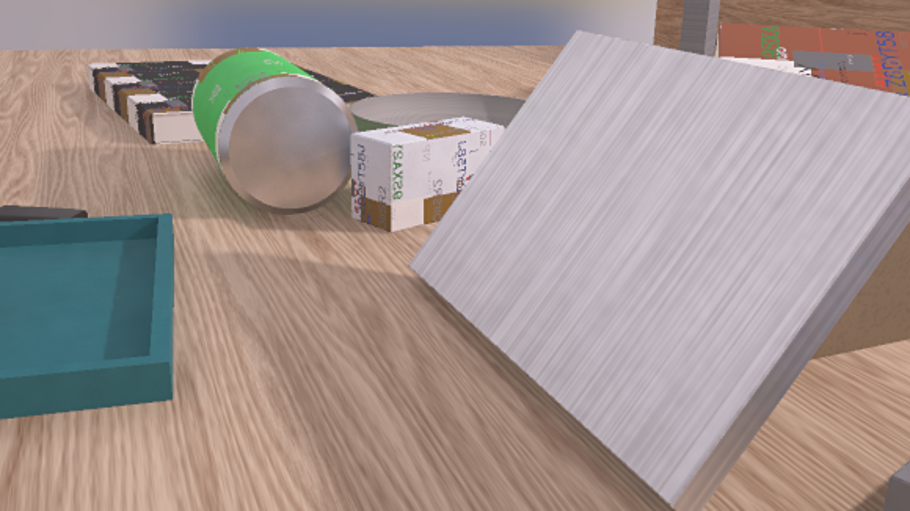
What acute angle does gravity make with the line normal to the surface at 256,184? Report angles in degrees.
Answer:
90 deg
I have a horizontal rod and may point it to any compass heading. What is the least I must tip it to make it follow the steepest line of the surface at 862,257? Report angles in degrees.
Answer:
89 deg
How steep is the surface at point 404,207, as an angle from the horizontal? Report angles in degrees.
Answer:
90 deg
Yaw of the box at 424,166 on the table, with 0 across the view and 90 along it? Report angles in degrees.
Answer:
43 deg
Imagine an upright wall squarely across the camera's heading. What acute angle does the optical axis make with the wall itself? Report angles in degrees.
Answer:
71 deg
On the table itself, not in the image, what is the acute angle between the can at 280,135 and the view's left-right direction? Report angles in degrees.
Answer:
69 deg
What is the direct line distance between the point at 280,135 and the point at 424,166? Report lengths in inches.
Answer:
3 in
